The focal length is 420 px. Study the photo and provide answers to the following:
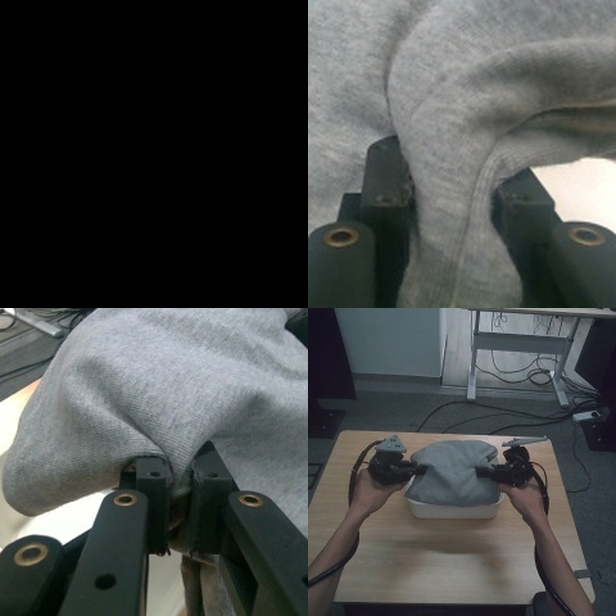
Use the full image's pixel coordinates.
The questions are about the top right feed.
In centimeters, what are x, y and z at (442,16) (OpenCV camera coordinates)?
(-0.5, -3.2, 9.6)

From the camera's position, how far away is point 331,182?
0.359 feet

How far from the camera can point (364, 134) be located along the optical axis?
0.109m

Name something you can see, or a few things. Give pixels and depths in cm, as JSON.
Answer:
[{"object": "sweatshirt", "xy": [418, 60], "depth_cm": 9.5}]

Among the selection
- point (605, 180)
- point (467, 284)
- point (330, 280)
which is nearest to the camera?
point (330, 280)

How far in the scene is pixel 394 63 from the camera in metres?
0.101

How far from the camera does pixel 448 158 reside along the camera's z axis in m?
0.087

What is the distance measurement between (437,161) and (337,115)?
1.55 inches

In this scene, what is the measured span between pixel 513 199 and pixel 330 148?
2.12 inches

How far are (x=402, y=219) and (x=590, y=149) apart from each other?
47 millimetres

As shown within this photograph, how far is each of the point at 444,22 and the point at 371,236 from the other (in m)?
0.052

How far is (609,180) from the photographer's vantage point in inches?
12.91

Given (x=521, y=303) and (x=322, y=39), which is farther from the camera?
(x=322, y=39)

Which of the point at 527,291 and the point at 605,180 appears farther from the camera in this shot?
the point at 605,180

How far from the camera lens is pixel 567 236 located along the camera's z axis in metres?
0.075

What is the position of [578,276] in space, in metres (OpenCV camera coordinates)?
(0.017, 0.018, 0.066)

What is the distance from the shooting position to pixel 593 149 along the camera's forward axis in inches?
3.91

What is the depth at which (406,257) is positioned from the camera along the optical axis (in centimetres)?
8.1
